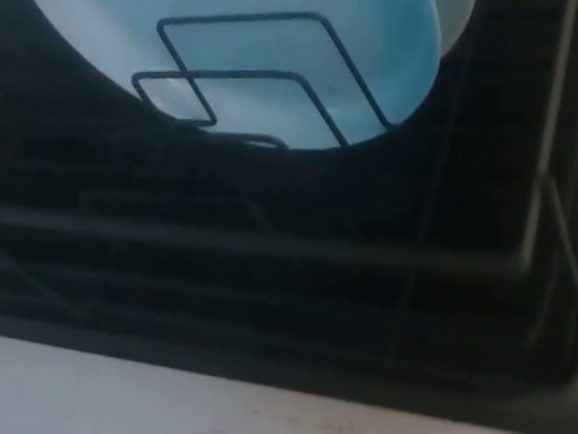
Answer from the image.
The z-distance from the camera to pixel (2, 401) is 0.472 metres.
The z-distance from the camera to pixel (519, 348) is 0.347 metres.
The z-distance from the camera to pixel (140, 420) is 0.436 metres.
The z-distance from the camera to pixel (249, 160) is 0.462 metres.
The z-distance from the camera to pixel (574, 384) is 0.341 metres.
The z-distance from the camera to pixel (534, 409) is 0.351 metres.
